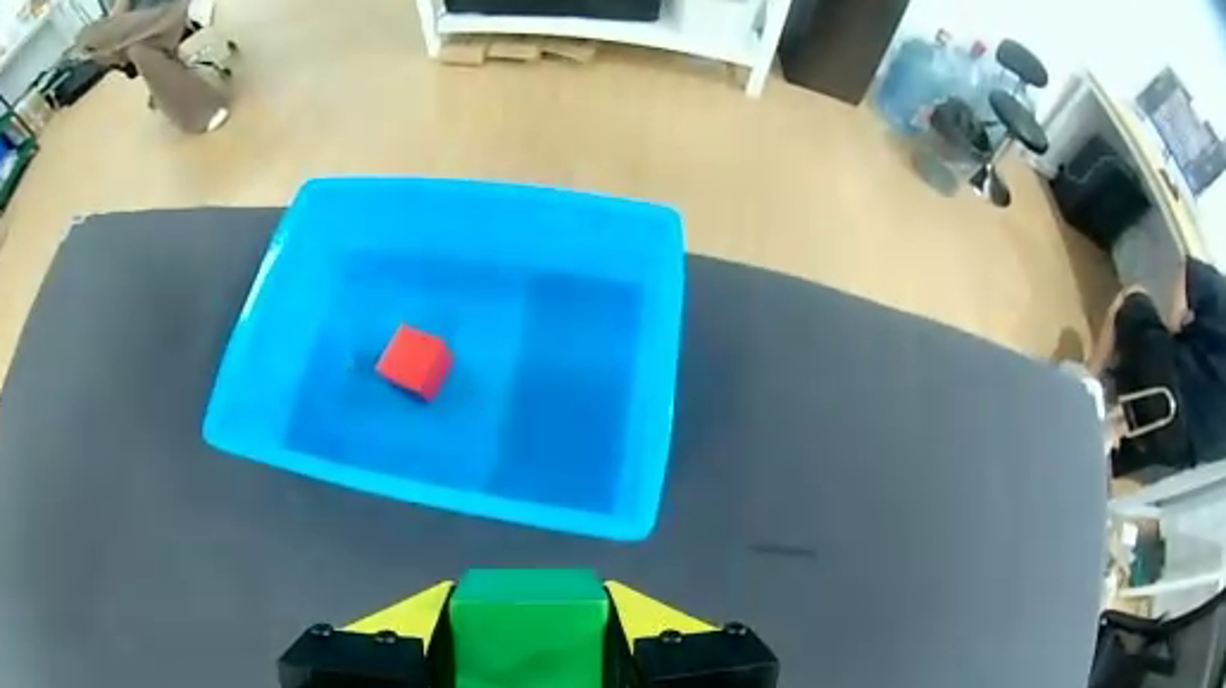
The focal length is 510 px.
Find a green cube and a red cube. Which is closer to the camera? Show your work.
Green cube: pixel (529, 653), depth ≈ 9.8 cm
Red cube: pixel (413, 360), depth ≈ 26.6 cm
Depths: 9.8 < 26.6
Answer: green cube
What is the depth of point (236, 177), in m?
1.29
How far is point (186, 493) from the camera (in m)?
0.28
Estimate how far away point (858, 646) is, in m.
0.24
